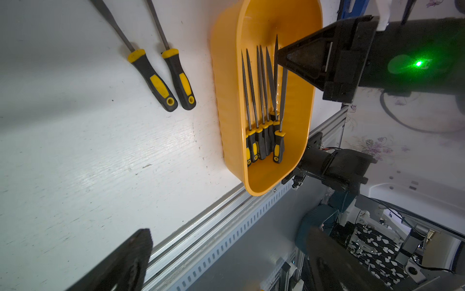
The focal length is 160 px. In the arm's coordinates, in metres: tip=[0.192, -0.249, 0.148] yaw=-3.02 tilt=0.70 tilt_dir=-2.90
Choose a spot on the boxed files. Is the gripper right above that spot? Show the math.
Boxed files: at (259, 147)
Spot straight below the gripper: (154, 152)
Error right in the image ≈ 0.169 m
Error up in the image ≈ -0.036 m, after correcting for the viewing angle (in raw pixels, the point is above the landing spot)
Image right, in the arm's axes = (cos(yaw), sin(yaw)) = (cos(-3.02), sin(-3.02)) = (-0.993, -0.121)
Image up, in the arm's axes = (-sin(yaw), cos(yaw)) = (0.121, -0.993)
Move = error right × image right + error up × image up = 0.169 × (-0.993, -0.121) + (-0.036) × (0.121, -0.993) = (-0.172, 0.015) m
New position = tip + move = (0.192, -0.249) + (-0.172, 0.015) = (0.020, -0.234) m
Distance to move = √((-0.172)² + 0.015²) = 0.173 m
Lined up (within 0.02 m)? 0.173 ≥ 0.02, so no
